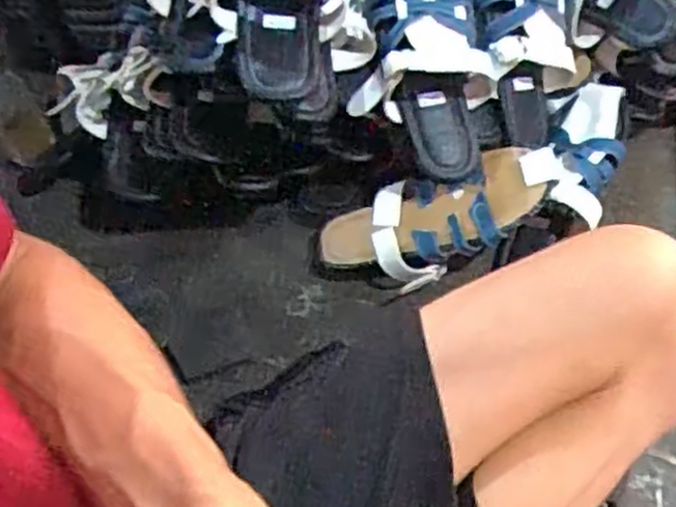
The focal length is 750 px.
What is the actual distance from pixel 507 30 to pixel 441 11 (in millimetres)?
64

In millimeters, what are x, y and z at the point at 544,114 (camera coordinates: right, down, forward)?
(216, -145, 757)

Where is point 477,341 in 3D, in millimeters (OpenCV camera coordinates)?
(87, 55, 460)

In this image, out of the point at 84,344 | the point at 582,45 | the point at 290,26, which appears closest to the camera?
the point at 84,344

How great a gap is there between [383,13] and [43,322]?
42.0 centimetres

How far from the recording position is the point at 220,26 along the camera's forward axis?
63.4 centimetres

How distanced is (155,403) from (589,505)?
277mm

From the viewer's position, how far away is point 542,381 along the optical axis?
440 mm

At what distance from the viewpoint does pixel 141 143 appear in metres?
0.769

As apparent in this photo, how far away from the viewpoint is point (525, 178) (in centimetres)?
67.7

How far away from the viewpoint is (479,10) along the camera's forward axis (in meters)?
0.679

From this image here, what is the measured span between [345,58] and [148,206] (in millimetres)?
259

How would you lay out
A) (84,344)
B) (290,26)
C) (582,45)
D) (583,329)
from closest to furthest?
1. (84,344)
2. (583,329)
3. (290,26)
4. (582,45)

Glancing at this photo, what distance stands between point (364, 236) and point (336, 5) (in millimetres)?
222

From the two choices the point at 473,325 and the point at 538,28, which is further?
the point at 538,28

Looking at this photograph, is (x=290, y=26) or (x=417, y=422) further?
(x=290, y=26)

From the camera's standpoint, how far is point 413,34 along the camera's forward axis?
65.7cm

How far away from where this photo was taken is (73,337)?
38.9 centimetres

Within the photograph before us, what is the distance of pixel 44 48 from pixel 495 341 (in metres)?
0.653

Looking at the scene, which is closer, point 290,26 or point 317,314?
point 290,26

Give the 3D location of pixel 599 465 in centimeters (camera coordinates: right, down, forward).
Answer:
(16.4, 13.3, 45.1)

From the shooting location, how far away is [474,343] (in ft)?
1.511

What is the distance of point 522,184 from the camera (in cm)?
66.0
